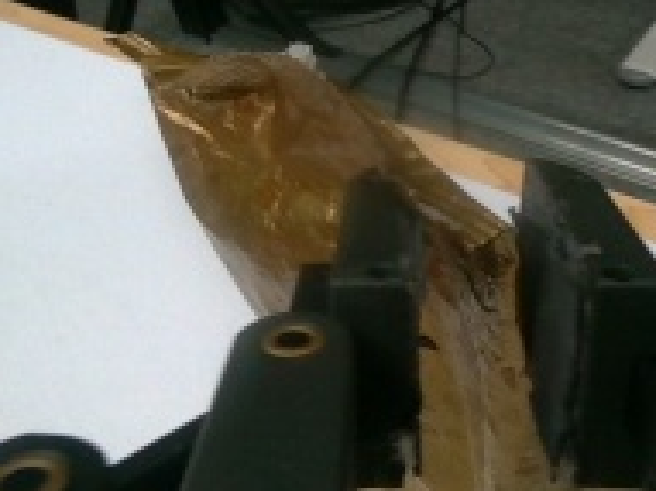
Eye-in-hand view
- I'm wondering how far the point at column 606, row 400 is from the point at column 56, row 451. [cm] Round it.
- 5 centimeters
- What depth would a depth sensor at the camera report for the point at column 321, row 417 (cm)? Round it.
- 6 centimeters
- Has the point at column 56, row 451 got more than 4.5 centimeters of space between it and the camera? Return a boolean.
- True
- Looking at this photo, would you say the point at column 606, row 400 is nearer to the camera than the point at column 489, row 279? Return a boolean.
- True
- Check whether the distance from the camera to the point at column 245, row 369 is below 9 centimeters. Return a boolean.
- True
